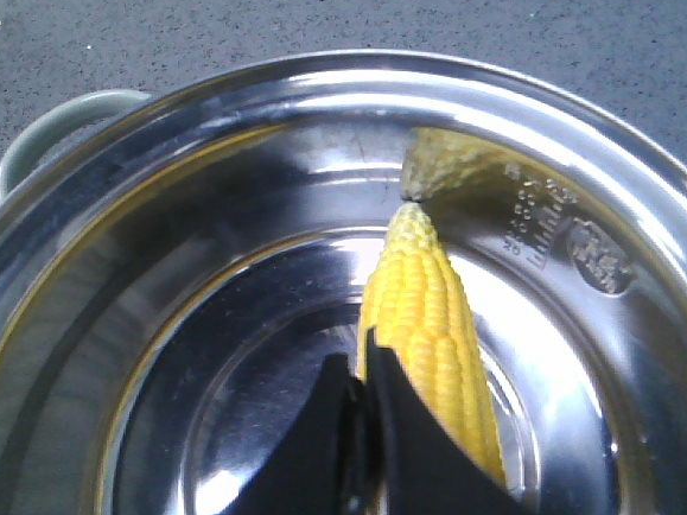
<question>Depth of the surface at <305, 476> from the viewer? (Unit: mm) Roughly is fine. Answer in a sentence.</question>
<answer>The camera sees the surface at <305, 476> at a depth of 74 mm.</answer>
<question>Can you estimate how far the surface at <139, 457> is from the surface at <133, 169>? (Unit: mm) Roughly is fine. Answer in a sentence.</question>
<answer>The distance from the surface at <133, 169> to the surface at <139, 457> is 109 mm.</answer>
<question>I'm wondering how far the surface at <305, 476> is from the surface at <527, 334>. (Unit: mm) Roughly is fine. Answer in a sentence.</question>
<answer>From the surface at <527, 334> to the surface at <305, 476> it is 170 mm.</answer>
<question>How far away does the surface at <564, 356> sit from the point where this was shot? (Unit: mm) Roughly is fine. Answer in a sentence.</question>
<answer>Seen from the camera, the surface at <564, 356> lies at a depth of 216 mm.</answer>
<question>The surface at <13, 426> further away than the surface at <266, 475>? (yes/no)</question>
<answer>Yes</answer>
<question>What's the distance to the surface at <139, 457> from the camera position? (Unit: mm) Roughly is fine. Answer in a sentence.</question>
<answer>Relative to the camera, the surface at <139, 457> sits at a depth of 225 mm.</answer>
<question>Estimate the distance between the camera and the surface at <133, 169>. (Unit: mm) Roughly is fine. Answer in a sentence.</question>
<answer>In this image, the depth of the surface at <133, 169> is roughly 192 mm.</answer>
